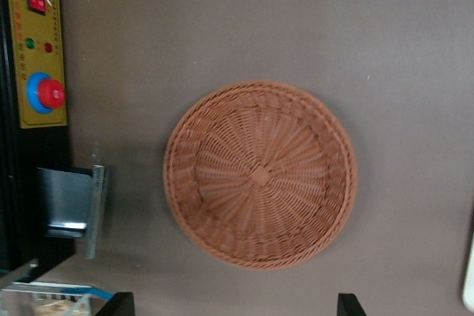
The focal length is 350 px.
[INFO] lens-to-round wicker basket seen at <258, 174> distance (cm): 55.6
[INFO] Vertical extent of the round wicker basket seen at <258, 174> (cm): 5.7
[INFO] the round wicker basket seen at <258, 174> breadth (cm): 29.2
